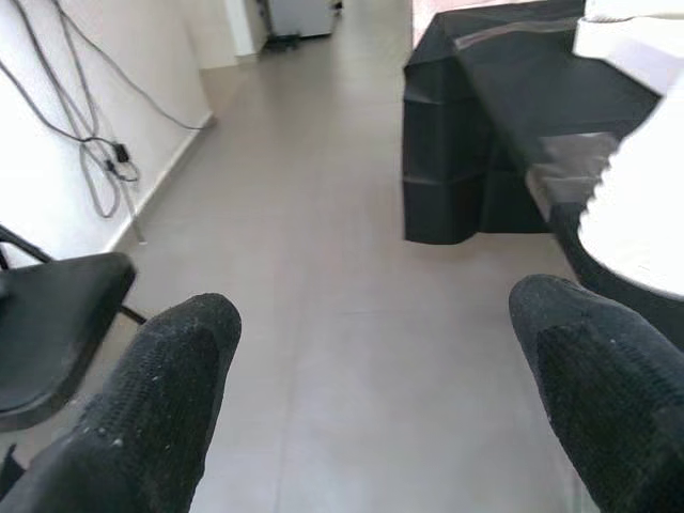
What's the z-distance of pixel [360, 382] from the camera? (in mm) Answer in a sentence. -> The scene depth at pixel [360, 382] is 916 millimeters.
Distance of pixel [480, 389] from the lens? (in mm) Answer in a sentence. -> Pixel [480, 389] appears at a camera distance of 871 millimeters.
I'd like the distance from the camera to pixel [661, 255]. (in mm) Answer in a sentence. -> The camera's distance to pixel [661, 255] comes out to 215 millimeters.
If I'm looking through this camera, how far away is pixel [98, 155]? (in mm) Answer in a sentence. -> The picture puts pixel [98, 155] at a depth of 1260 millimeters.
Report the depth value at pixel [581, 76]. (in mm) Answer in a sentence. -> Pixel [581, 76] has a depth from the camera of 437 millimeters.
